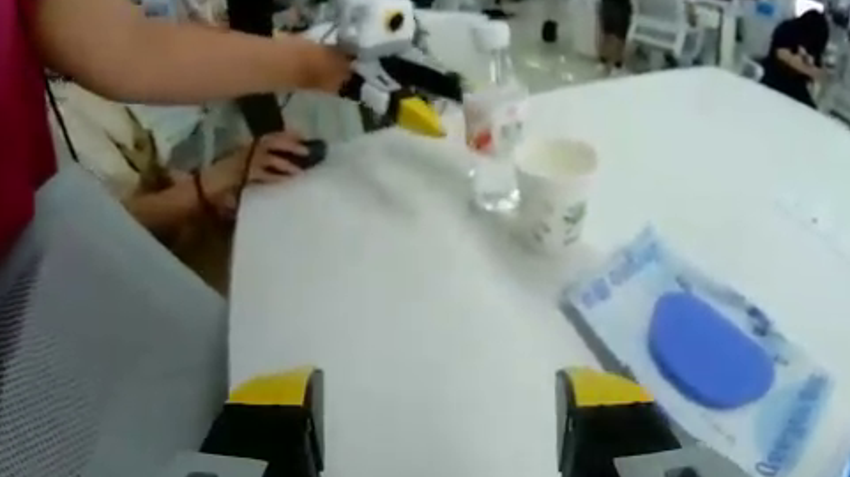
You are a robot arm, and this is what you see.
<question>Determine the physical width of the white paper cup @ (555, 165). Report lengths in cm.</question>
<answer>5.3 centimetres</answer>
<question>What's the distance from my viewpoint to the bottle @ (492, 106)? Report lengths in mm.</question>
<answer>311 millimetres</answer>
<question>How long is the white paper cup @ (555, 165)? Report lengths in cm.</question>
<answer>9.6 centimetres</answer>
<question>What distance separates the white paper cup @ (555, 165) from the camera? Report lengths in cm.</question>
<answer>30.1 centimetres</answer>
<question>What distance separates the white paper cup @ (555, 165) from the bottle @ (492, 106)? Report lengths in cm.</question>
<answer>7.3 centimetres</answer>
